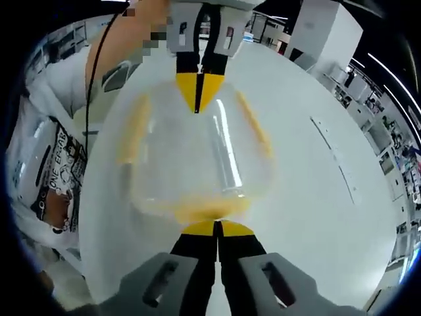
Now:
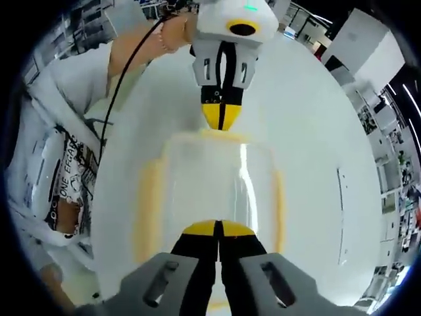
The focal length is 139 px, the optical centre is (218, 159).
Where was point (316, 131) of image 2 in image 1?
[279, 94]
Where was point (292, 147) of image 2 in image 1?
[258, 103]
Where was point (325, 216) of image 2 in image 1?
[314, 151]
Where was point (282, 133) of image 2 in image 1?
[246, 95]
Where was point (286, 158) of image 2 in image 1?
[254, 109]
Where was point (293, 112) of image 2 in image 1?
[254, 84]
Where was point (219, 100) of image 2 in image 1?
moved
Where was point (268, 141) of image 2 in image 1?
[234, 100]
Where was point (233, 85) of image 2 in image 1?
moved
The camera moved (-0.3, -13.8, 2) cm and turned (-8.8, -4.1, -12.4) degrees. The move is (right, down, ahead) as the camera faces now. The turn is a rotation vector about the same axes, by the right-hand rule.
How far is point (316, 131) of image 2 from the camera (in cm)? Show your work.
In image 1: (279, 94)
Lens distortion: too large to triangulate
Estimated depth: about 31.9 cm
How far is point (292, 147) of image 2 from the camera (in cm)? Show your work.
In image 1: (258, 103)
Lens distortion: too large to triangulate
Estimated depth: about 27.4 cm
